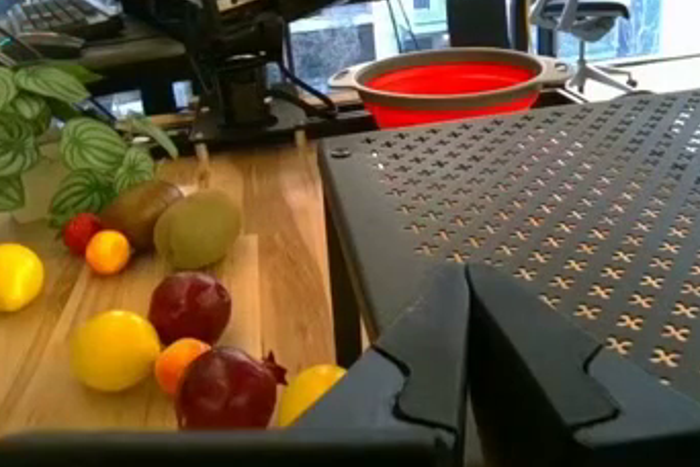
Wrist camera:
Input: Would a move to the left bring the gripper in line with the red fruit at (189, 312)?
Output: Yes.
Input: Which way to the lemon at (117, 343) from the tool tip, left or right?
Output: left
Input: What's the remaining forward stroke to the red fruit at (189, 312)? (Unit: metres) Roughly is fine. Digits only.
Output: 0.25
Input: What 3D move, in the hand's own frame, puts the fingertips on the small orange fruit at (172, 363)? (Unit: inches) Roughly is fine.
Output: 6 to the left; 6 down; 8 forward
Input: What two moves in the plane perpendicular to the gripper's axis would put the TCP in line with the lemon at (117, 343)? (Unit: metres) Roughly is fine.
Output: 0.17 to the left; 0.16 down
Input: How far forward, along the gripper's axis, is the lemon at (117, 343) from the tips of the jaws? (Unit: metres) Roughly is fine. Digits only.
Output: 0.21
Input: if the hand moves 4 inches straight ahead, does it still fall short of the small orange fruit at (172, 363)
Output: Yes.
